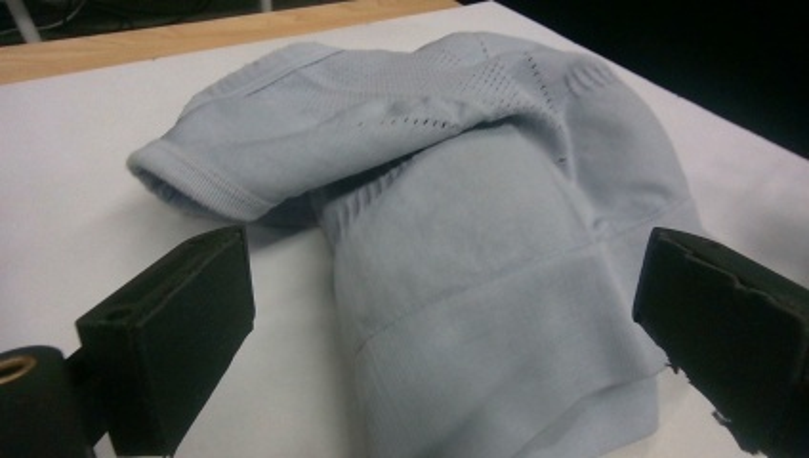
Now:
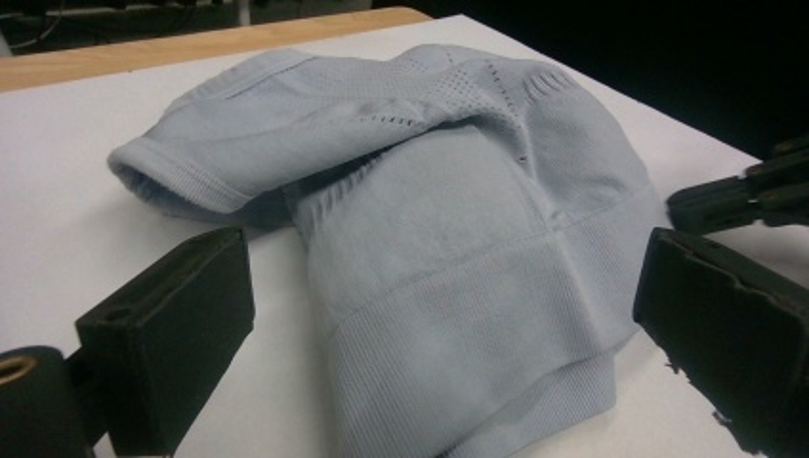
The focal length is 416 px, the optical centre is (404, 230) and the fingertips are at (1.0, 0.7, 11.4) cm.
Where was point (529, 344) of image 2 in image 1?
[568, 364]
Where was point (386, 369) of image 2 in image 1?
[416, 391]
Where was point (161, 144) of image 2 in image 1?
[181, 148]
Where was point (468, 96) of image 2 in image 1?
[505, 93]
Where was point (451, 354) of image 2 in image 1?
[485, 375]
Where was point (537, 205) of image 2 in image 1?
[578, 213]
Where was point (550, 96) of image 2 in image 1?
[593, 92]
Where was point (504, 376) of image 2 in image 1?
[541, 399]
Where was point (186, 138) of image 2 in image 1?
[207, 141]
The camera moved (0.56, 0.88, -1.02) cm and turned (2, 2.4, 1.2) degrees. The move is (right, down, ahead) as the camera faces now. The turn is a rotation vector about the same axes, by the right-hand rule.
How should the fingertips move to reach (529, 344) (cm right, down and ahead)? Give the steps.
Same point in image 1: (568, 364)
Lens distortion: small
Without the rotation = (568, 364) rotated by (-2, -2.4, -1.2) degrees = (553, 375)
Disparity in y = 375 − 344 = 31 px
Pixels from centre = 375 − 230 = 145 px
Depth = (focal length × move down − pixels from centre × move ahead) ÷ disparity = (416 × 0.88 − 145 × (-1.02)) ÷ 31 = (366.08 − (-147.9)) ÷ 31 = 513.98 ÷ 31 = 16.6 cm
Right of the camera = (x − centre x) × depth ÷ focal length = (529 − 404) × 16.6 ÷ 416 = 5.0 cm
Down from the camera = (y − centre y) × depth ÷ focal length = (344 − 230) × 16.6 ÷ 416 = 4.5 cm
From the fingertips = (right, down, depth) − fingertips = (5.0, 4.5, 16.6) − (1.0, 0.7, 11.4) = (4.0, 3.8, 5.2) cm
Between the fingers? no
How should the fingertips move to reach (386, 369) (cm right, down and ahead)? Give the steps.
Same point in image 1: (416, 391)
Lens distortion: small
Without the rotation = (416, 391) rotated by (-2, -2.4, -1.2) degrees = (402, 408)
Disparity in y = 408 − 369 = 39 px
Pixels from centre = 408 − 230 = 178 px
Depth = (focal length × move down − pixels from centre × move ahead) ÷ disparity = (416 × 0.88 − 178 × (-1.02)) ÷ 39 = (366.08 − (-181.56)) ÷ 39 = 547.64 ÷ 39 = 14.0 cm
Right of the camera = (x − centre x) × depth ÷ focal length = (386 − 404) × 14.0 ÷ 416 = -0.6 cm
Down from the camera = (y − centre y) × depth ÷ focal length = (369 − 230) × 14.0 ÷ 416 = 4.7 cm
From the fingertips = (right, down, depth) − fingertips = (-0.6, 4.7, 14.0) − (1.0, 0.7, 11.4) = (-1.6, 4.0, 2.6) cm
Between the fingers? no
